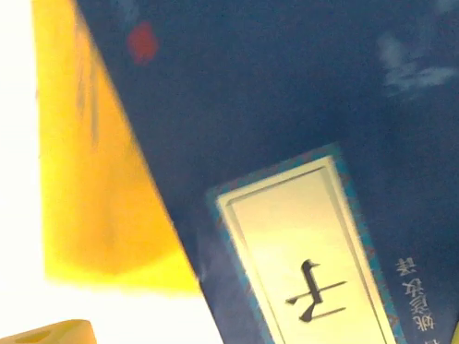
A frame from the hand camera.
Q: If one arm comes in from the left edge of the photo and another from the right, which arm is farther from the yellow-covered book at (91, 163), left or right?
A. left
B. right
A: B.
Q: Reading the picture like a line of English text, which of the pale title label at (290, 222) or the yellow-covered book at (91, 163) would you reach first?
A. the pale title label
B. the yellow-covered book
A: B.
